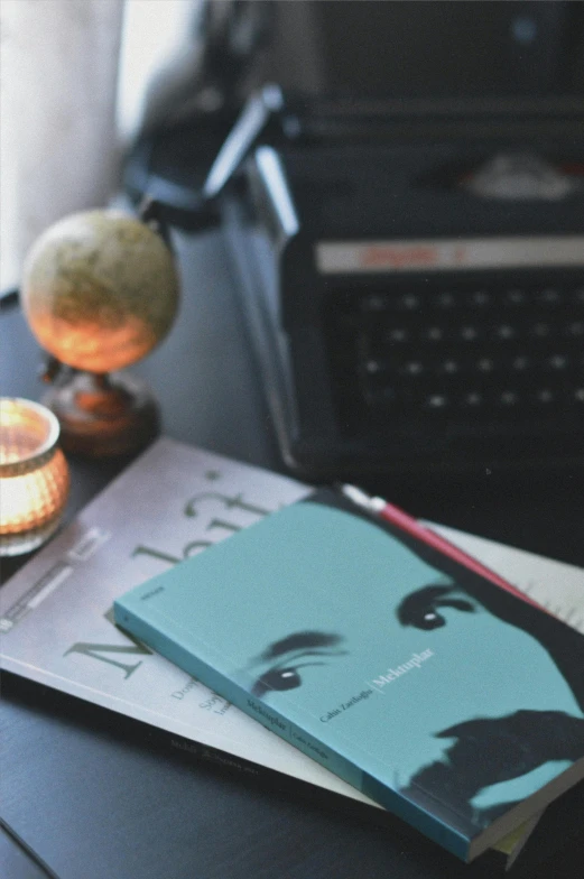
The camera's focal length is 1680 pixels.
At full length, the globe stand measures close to 6 cm.
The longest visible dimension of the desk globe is 12 cm.
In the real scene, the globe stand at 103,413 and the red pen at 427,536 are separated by 18 cm, point to point.
